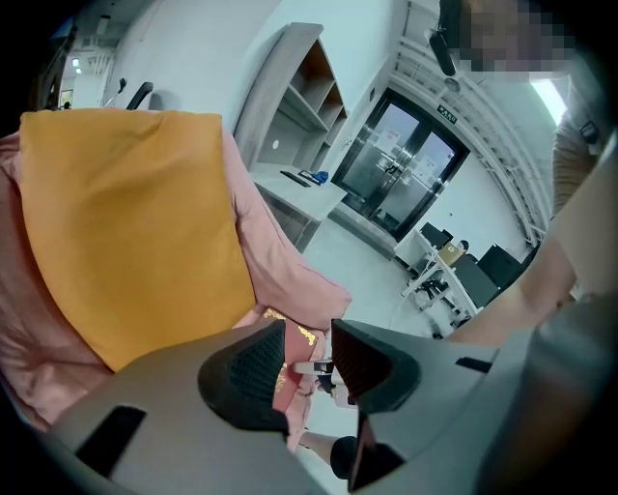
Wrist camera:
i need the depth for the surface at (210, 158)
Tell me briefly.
The z-distance from the camera to the surface at (210, 158) is 21.2 cm.
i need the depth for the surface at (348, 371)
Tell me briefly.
The z-distance from the camera to the surface at (348, 371) is 7.6 cm.
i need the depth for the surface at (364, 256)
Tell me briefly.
The z-distance from the camera to the surface at (364, 256) is 221.7 cm.
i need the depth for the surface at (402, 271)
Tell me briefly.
The z-distance from the camera to the surface at (402, 271) is 255.1 cm.
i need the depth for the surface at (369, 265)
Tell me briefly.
The z-distance from the camera to the surface at (369, 265) is 209.0 cm.
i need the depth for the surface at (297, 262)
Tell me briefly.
The z-distance from the camera to the surface at (297, 262) is 40.9 cm.
